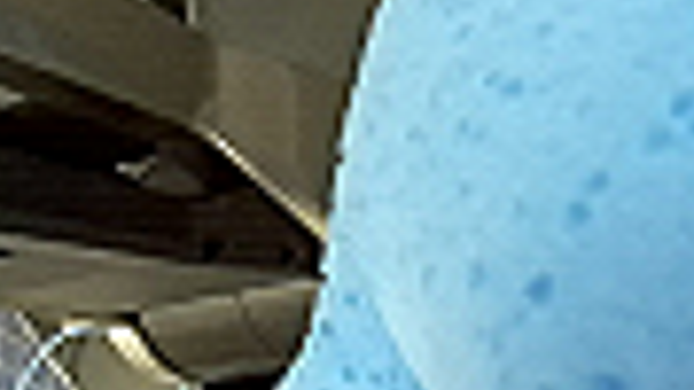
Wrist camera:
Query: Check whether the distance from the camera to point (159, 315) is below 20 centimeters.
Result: no
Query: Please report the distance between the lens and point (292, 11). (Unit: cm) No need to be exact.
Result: 42
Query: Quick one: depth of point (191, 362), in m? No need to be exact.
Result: 0.35
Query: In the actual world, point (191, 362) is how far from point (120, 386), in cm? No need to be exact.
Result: 18
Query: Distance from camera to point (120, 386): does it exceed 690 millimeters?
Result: no
